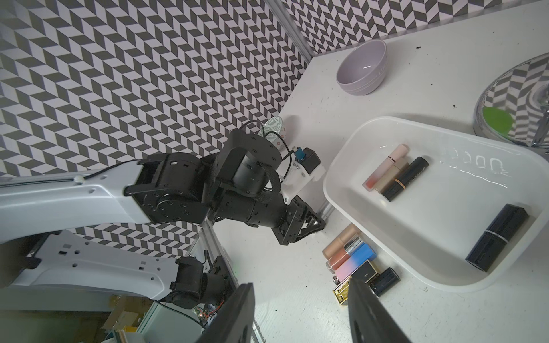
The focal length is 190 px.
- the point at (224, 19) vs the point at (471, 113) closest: point at (471, 113)
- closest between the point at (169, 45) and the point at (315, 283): point at (315, 283)
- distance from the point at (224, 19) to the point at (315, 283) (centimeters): 70.3
